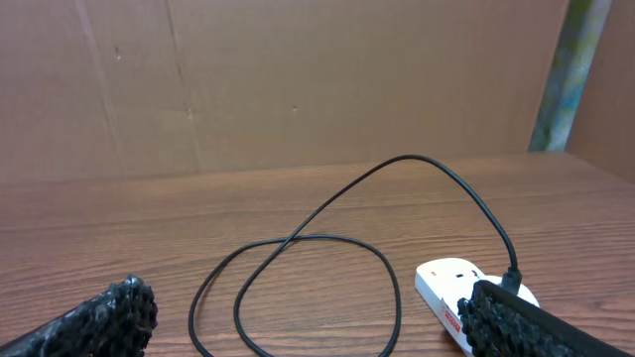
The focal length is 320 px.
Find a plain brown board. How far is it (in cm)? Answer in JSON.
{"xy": [331, 80], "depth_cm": 58.3}
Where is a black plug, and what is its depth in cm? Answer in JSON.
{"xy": [512, 277], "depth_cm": 24.2}
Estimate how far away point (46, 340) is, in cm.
6.0
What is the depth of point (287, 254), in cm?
40.0
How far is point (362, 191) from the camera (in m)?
0.54
